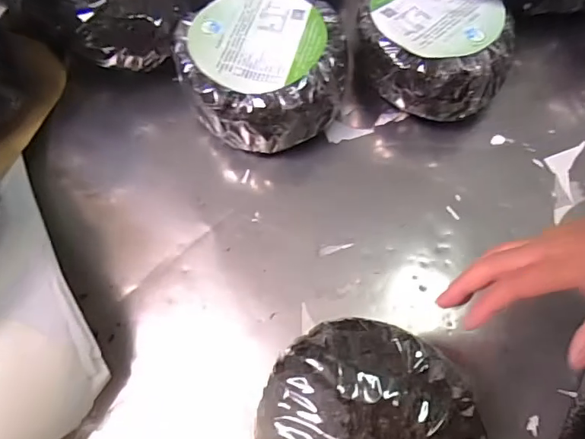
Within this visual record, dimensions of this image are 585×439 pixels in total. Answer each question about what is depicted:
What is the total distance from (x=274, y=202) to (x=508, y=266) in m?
0.311

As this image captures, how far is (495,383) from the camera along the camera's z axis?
18.15 inches

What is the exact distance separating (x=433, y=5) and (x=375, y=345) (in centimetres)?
40.5

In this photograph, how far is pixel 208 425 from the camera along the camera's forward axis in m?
0.486

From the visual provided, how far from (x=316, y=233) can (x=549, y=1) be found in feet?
1.459

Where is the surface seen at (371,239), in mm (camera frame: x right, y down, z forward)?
(91, 23, 537)

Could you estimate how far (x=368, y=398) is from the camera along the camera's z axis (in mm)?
373

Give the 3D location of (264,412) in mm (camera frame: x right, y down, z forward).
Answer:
(-23, 160, 389)

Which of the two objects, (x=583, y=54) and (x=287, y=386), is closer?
(x=287, y=386)

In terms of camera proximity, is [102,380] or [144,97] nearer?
[102,380]

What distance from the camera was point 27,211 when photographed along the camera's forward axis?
1.751 ft

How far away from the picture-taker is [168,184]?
0.593m

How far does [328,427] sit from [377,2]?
1.549ft

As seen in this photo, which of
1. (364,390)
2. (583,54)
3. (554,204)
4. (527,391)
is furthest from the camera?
(583,54)

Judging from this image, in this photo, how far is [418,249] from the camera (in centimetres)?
53.8

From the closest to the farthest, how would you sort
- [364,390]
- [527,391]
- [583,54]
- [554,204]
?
[364,390] → [527,391] → [554,204] → [583,54]

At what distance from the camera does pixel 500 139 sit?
57.9 cm

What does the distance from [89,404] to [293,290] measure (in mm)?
226

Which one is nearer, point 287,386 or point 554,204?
point 287,386

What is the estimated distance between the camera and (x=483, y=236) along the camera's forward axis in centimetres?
53.0

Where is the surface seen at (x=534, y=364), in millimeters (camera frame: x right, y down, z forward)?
(248, 149, 467)

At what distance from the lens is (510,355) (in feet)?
1.552

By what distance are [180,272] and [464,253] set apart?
1.051 feet
